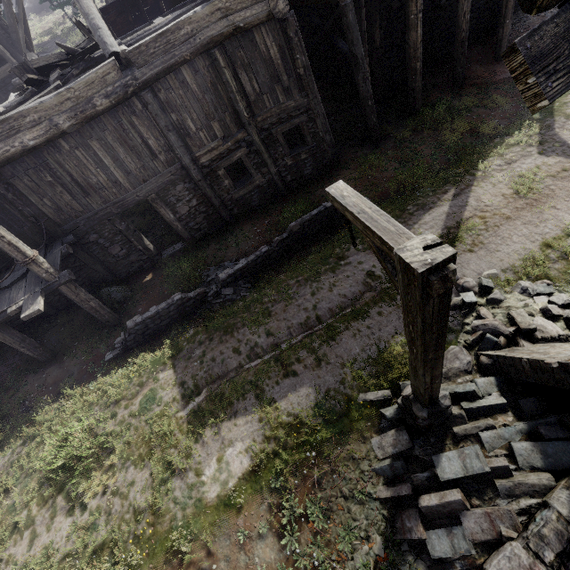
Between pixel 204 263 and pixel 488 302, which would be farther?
pixel 204 263

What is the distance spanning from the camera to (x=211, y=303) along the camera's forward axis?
8.90 m

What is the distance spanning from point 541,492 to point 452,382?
1922 mm

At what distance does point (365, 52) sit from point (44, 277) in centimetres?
1265

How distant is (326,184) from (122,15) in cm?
1170

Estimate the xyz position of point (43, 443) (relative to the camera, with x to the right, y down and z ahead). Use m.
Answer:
(-6.19, 4.07, 7.30)

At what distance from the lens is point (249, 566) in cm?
483

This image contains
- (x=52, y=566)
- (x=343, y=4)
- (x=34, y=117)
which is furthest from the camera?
(x=343, y=4)

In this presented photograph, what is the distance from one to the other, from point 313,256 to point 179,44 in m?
6.89

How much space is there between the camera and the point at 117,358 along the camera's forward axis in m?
8.68

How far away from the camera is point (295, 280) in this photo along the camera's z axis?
8.49m

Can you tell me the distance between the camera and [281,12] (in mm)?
8117

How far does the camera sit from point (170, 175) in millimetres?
9562

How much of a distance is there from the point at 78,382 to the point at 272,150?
989 centimetres

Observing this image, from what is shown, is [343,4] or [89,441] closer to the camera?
[89,441]

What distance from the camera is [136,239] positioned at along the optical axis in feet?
33.9

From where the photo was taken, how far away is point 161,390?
24.3ft

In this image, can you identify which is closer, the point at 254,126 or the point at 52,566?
the point at 52,566

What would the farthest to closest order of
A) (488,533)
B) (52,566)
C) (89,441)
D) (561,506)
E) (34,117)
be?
1. (34,117)
2. (89,441)
3. (52,566)
4. (488,533)
5. (561,506)

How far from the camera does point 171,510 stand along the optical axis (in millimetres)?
5660

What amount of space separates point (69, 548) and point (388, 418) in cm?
677

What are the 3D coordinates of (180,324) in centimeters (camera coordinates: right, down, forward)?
(-325, 123, 884)

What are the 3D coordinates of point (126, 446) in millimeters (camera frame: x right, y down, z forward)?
(-3720, 3804, 6707)
